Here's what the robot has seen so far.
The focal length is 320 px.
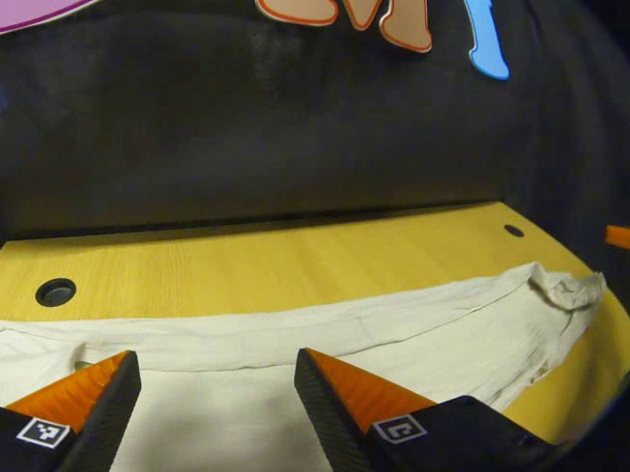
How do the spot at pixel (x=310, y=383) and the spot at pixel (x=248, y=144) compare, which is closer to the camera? the spot at pixel (x=310, y=383)
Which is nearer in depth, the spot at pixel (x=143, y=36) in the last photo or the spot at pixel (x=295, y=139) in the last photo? the spot at pixel (x=143, y=36) in the last photo
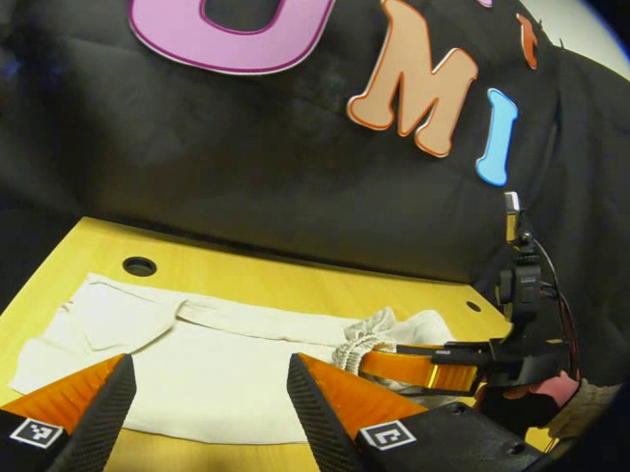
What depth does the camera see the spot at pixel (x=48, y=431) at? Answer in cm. about 4.6 cm
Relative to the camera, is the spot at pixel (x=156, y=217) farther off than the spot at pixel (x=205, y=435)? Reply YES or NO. YES
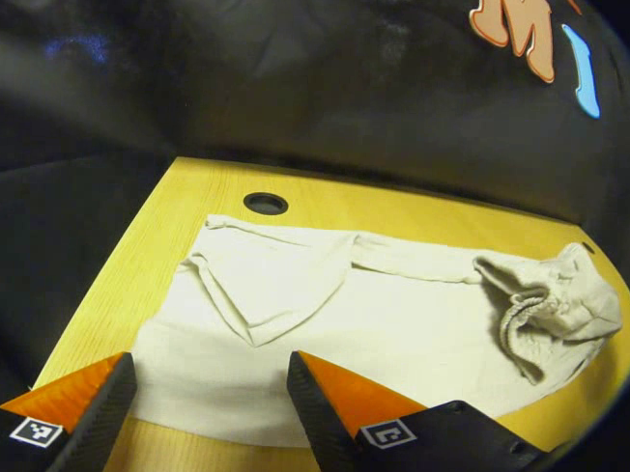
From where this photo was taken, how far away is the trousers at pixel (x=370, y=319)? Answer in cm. about 24.7 cm
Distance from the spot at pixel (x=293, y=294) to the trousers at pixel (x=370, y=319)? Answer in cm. about 7.0 cm
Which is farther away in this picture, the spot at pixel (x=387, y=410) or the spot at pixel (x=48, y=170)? the spot at pixel (x=48, y=170)
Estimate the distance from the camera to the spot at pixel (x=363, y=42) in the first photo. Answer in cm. about 26.9 cm
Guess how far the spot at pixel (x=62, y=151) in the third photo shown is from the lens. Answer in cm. about 30.8 cm
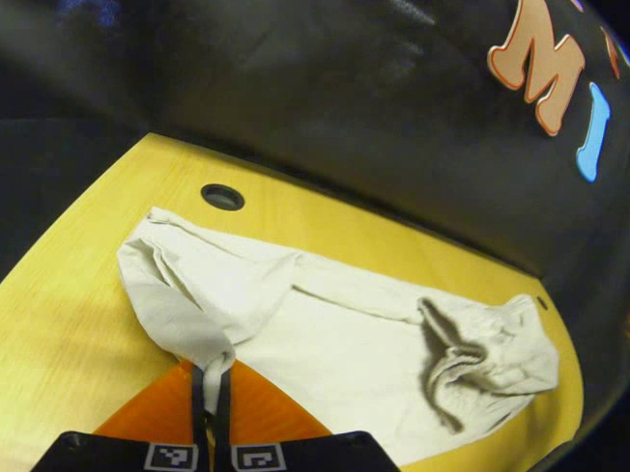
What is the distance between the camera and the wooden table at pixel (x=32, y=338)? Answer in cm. about 12.0 cm
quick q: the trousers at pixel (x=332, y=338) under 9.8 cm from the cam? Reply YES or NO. NO
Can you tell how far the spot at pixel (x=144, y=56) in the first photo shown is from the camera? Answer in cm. about 22.3 cm
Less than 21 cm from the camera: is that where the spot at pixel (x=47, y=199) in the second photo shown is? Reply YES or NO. NO
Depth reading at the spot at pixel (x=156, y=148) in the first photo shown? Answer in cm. about 30.4 cm
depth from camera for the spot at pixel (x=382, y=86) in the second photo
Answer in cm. about 45.8 cm
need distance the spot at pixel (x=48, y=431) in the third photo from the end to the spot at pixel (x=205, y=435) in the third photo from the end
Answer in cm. about 23.8 cm
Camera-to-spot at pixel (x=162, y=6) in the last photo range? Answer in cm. about 22.9 cm
